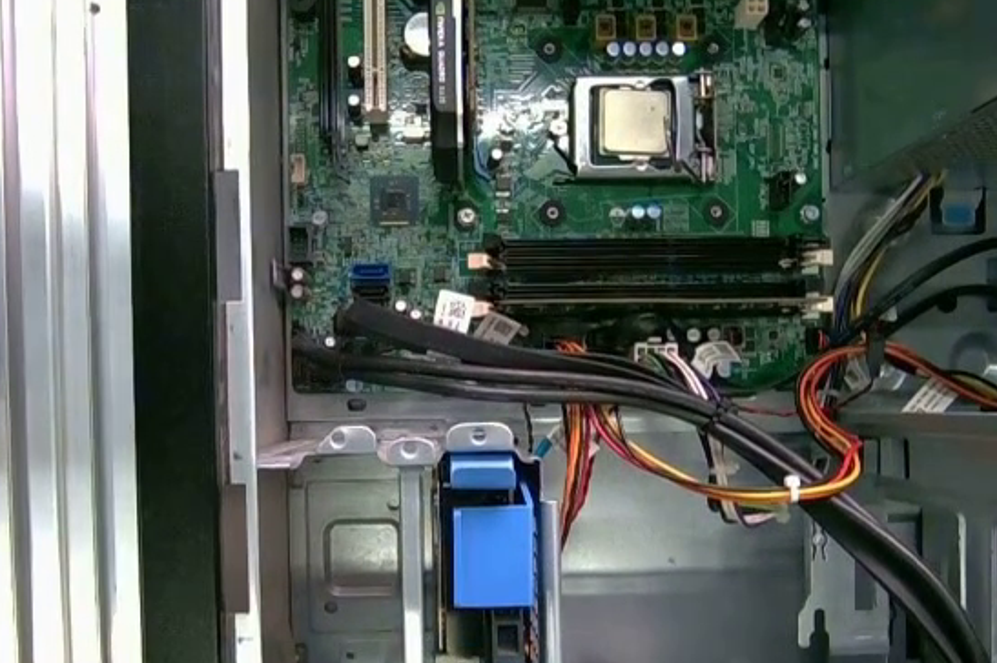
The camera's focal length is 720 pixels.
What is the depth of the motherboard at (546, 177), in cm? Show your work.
True size ≈ 24.2 cm
Edges: (288, 177), (822, 177)
Size in pixels = 822 - 288 = 534 px
Depth = focal length × true size / size in pixels = 720 × 24.2 / 534 = 32.6 cm
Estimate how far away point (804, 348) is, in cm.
32.6
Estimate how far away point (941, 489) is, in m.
0.253
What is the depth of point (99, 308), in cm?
33.8
